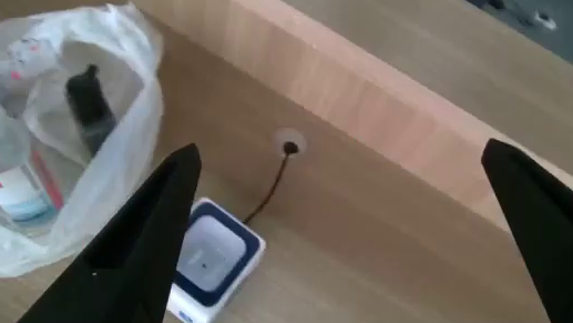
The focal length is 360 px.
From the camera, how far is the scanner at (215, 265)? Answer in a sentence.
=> In camera coordinates, the scanner at (215, 265) has a depth of 413 millimeters.
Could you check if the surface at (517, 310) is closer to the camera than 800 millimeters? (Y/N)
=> Y
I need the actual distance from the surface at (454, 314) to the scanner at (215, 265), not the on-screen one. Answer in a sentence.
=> The direct distance between the surface at (454, 314) and the scanner at (215, 265) works out to 330 millimeters.
